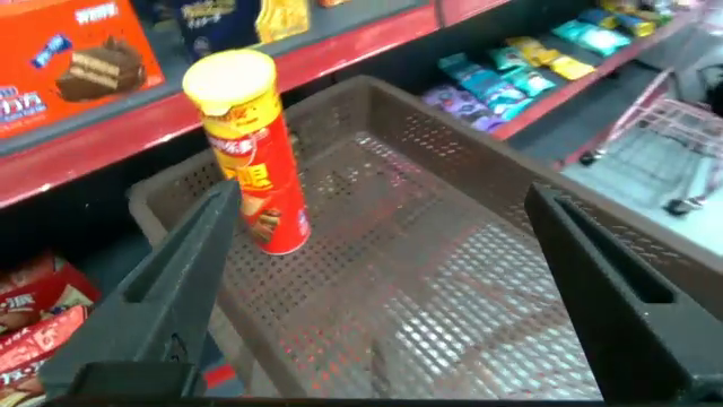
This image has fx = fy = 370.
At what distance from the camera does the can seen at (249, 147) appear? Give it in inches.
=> 12.7 inches
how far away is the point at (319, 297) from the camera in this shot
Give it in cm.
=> 40.8 centimetres
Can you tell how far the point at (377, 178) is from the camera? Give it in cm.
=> 52.1 centimetres
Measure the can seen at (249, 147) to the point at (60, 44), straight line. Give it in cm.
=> 20.6 centimetres
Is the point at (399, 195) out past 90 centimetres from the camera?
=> No
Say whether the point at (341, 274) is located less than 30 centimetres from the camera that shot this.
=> No
